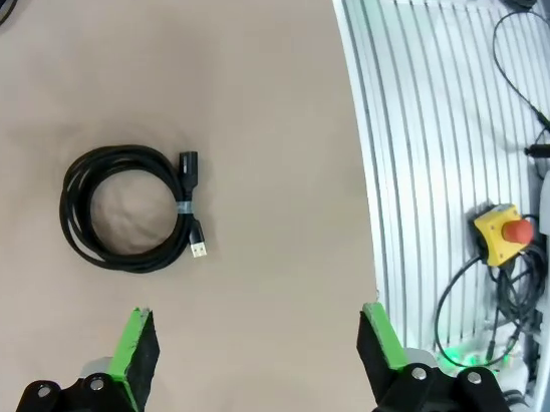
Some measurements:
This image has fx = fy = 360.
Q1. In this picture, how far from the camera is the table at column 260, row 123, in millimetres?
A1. Roughly 340 millimetres from the viewpoint.

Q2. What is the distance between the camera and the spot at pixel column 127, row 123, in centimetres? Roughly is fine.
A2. That's 32 centimetres.

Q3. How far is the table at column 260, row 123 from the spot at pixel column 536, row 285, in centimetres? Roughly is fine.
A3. approx 62 centimetres

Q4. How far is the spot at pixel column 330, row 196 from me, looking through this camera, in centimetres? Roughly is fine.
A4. Somewhere near 36 centimetres.

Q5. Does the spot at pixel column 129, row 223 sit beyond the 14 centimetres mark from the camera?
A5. yes

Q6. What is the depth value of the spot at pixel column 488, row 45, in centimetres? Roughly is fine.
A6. Close to 53 centimetres.

